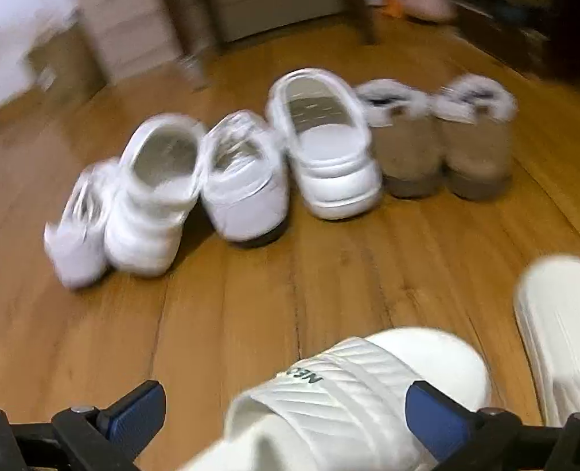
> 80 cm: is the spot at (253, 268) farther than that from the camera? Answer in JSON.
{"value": false}
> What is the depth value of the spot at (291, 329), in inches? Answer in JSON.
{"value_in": 13.7}
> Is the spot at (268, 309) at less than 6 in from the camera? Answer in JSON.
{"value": false}
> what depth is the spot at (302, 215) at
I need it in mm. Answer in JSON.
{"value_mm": 465}
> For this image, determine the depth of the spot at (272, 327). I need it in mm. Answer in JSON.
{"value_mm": 354}
